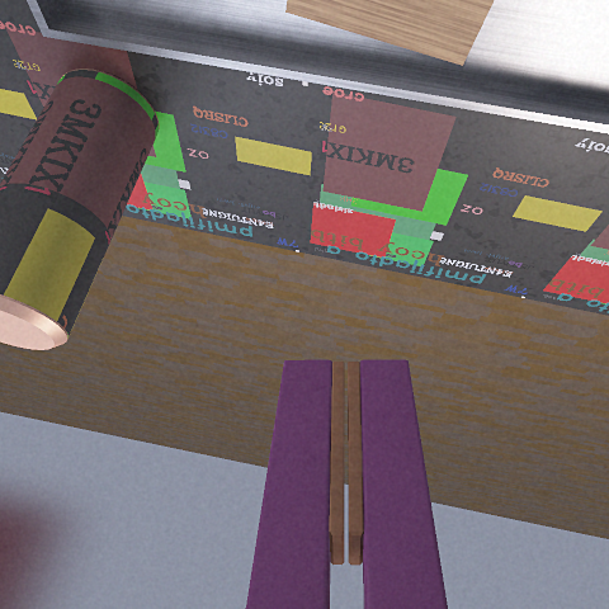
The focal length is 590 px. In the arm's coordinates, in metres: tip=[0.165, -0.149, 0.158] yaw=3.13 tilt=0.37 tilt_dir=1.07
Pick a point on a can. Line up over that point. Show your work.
Can: pixel (53, 213)
Where the gripper would land: (414, 19)
Offset right in the picture ≈ -0.143 m
Offset up in the picture ≈ -0.091 m
Picture right, in the arm's axes = (cos(yaw), sin(yaw)) = (cos(3.13), sin(3.13)) = (-1.000, 0.012)
Picture up, in the arm's axes = (-sin(yaw), cos(yaw)) = (-0.012, -1.000)
Move = offset right × picture right + offset up × picture up = -0.143 × (-1.000, 0.012) + (-0.091) × (-0.012, -1.000) = (0.144, 0.089) m
Target = tip + move = (0.165, -0.149) + (0.144, 0.089) = (0.309, -0.060) m
Distance to move = √(0.144² + 0.089²) = 0.169 m
Lined up already (within 0.02 m)? 0.169 ≥ 0.02, so no
